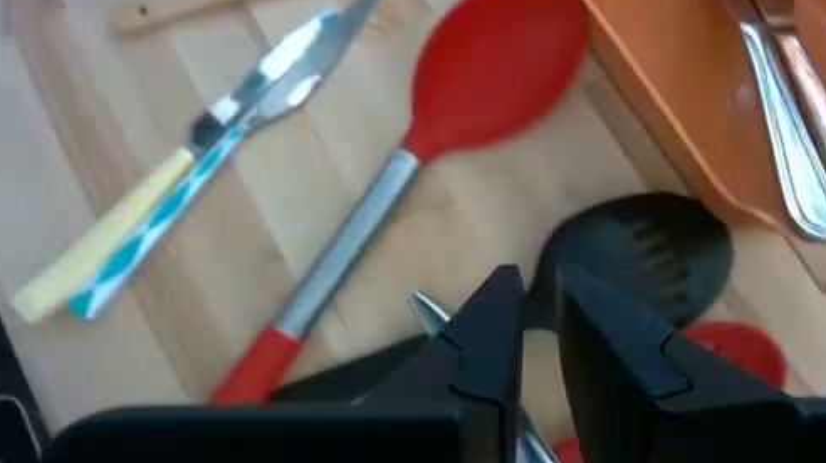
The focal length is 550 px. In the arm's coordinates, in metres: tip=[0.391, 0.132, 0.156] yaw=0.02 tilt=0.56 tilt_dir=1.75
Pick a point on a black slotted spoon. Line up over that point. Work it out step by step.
Black slotted spoon: pixel (642, 245)
Going straight down, the gripper lands at: (551, 299)
Gap right in the picture ≈ 0.041 m
Gap up in the picture ≈ 0.024 m
Picture right, in the arm's axes = (cos(yaw), sin(yaw)) = (cos(0.02), sin(0.02)) = (1.000, 0.020)
Picture up, in the arm's axes = (-sin(yaw), cos(yaw)) = (-0.020, 1.000)
Move = gap right × picture right + gap up × picture up = 0.041 × (1.000, 0.020) + 0.024 × (-0.020, 1.000) = (0.041, 0.025) m
New position = tip + move = (0.391, 0.132) + (0.041, 0.025) = (0.432, 0.157) m
Distance to move = √(0.041² + 0.025²) = 0.048 m
Lined up before moving (within 0.02 m)? 0.048 ≥ 0.02, so no
